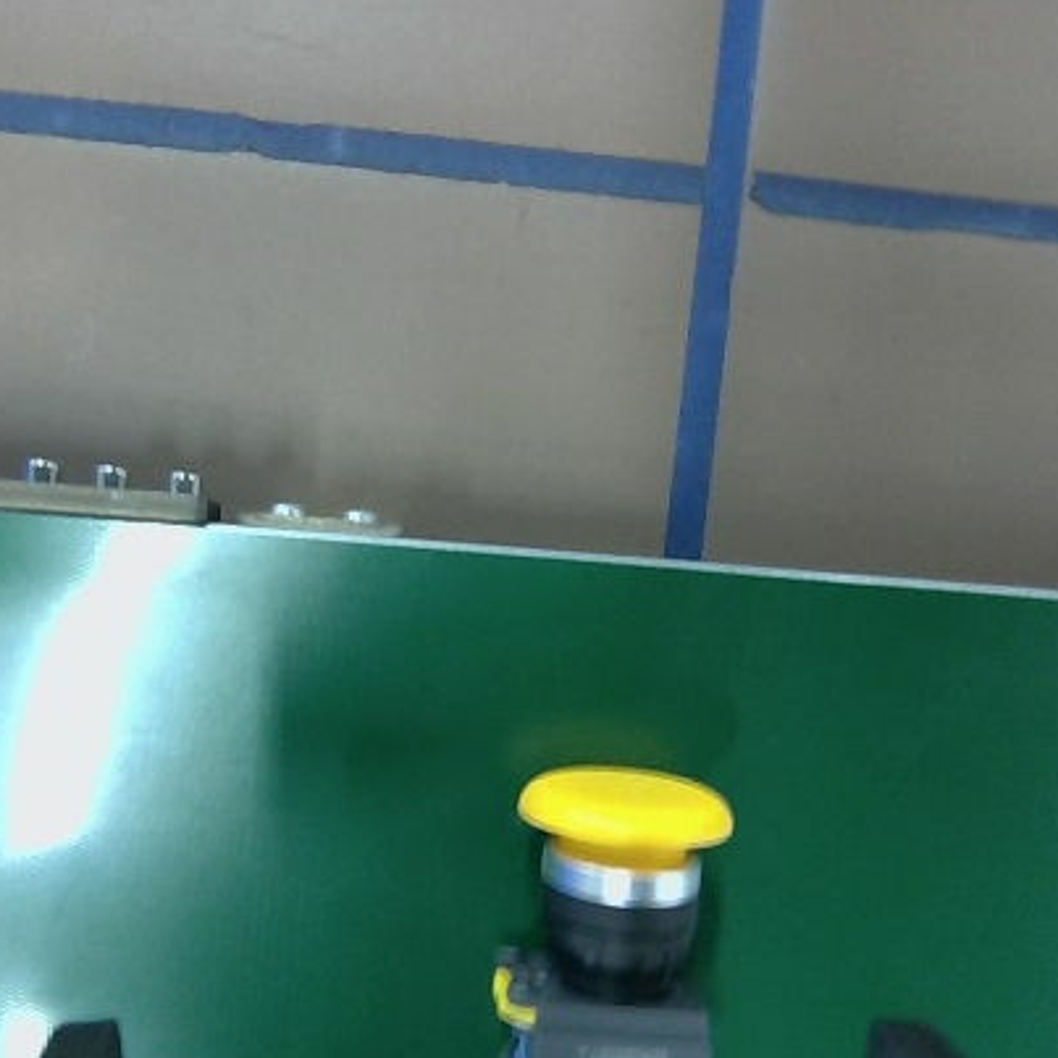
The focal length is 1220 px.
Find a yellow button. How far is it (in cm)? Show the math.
Position in the image: (610, 815)
Endpoints: (523, 817), (731, 817)
Size in pixels = 731 - 523 = 208 px
Actual size ~ 4.1 cm
Distance from the camera = focal length * actual size / size in pixels = 1220 * 4.1 / 208 = 24.0 cm
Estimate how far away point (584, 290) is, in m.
0.308
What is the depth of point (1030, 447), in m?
0.314
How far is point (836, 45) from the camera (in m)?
0.306
